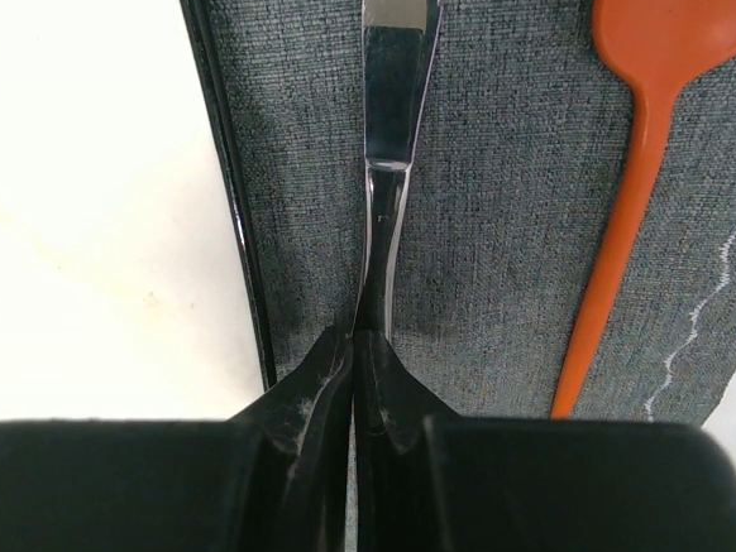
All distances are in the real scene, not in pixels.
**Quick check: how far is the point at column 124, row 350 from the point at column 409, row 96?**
Approximately 10.1cm.

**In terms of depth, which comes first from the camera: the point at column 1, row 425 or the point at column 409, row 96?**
The point at column 1, row 425.

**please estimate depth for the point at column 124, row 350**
Approximately 13.5cm.

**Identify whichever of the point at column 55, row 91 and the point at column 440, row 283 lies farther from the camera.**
The point at column 440, row 283.

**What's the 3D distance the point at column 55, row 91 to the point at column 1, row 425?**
Approximately 8.9cm.

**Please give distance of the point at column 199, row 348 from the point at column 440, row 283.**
Approximately 7.0cm.

